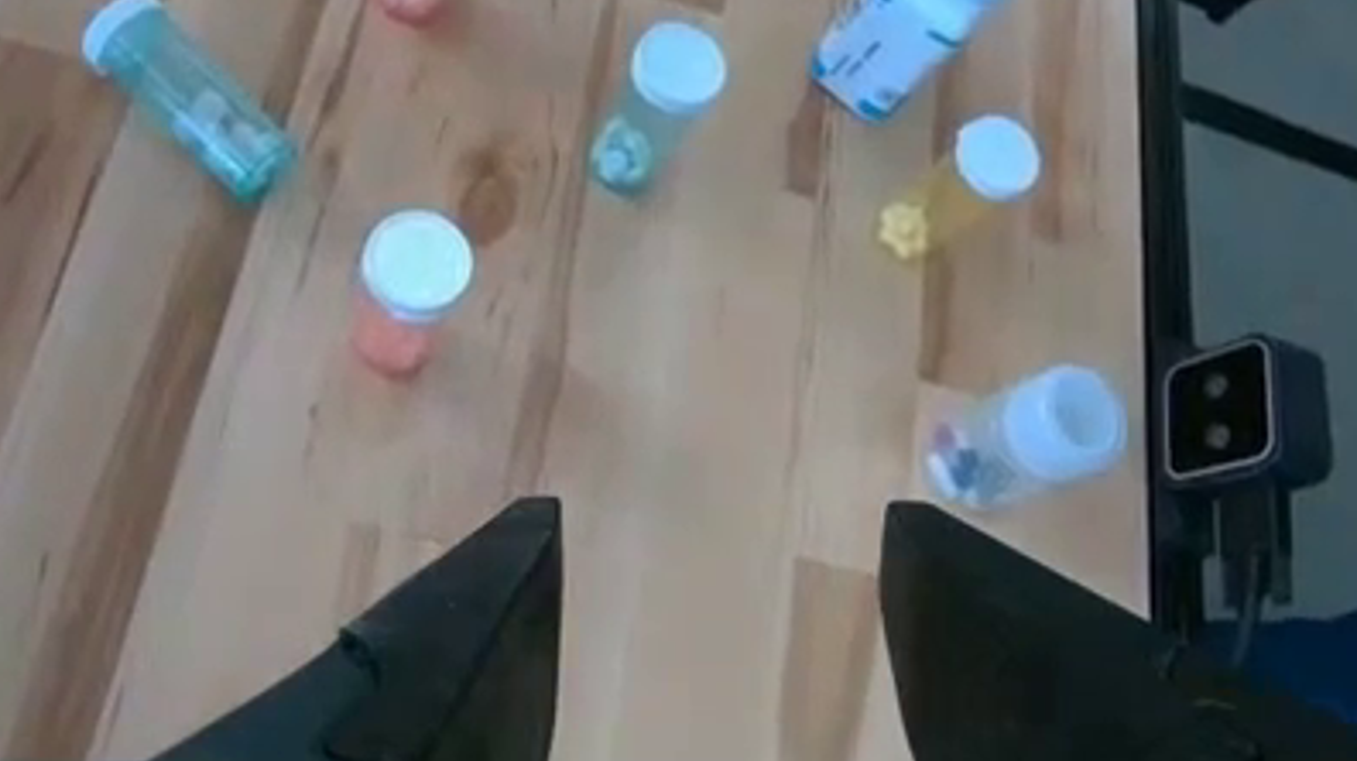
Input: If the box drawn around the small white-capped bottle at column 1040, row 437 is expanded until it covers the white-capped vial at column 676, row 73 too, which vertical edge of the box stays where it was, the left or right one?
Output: Right.
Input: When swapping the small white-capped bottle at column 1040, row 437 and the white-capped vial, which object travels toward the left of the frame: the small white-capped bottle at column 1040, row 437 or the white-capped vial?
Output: The small white-capped bottle.
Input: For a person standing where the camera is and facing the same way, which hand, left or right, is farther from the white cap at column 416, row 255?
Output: Right.
